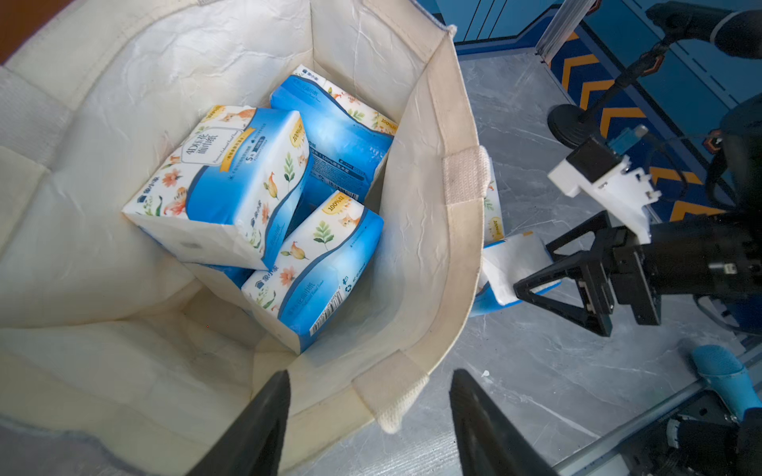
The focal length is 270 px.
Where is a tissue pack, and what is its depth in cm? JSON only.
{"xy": [215, 204], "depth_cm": 18.5}
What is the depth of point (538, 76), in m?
0.659
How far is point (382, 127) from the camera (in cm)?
29.5
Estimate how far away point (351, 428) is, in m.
0.136
